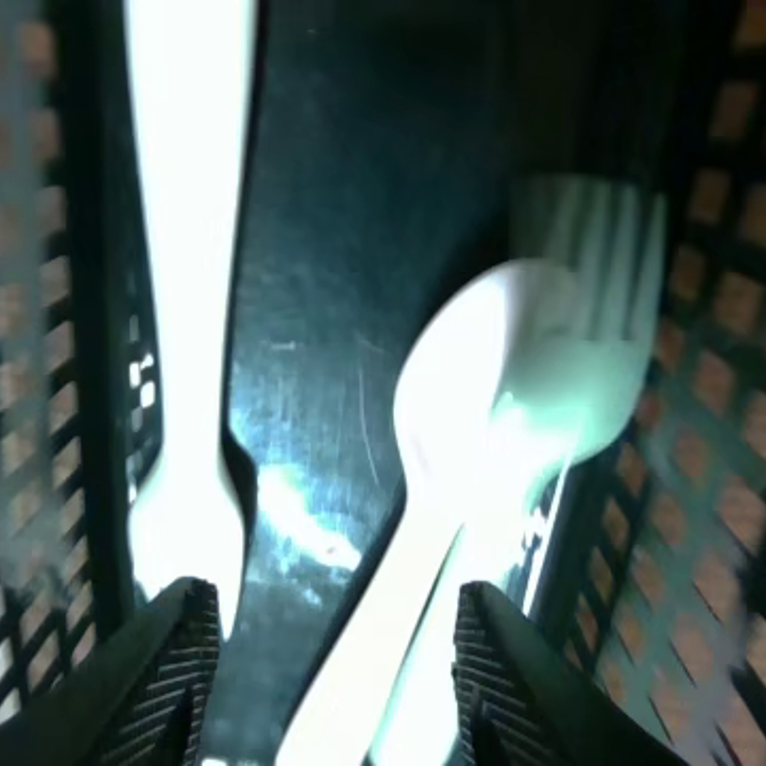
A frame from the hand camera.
Is the gap between the fingertips and the white spoon located at (454, 401) smaller than 3 centimeters? Answer in JSON.
Answer: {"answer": false}
Looking at the image, how far left or right of the fingertips is the fork located at (607, 224)? Give it in cm. Answer in JSON. Positive means left.
Answer: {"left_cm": -4.8}
Project the fingertip-to-fork located at (607, 224) vector onto the approach axis: how long is it? Give it in cm. Answer in JSON.
Answer: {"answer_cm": 4.9}
In the eye-in-hand camera, how far vertically is the fork located at (607, 224) from the gripper's approach line? Give it in cm. Answer in JSON. Use signs: + is down.
Answer: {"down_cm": -4.6}
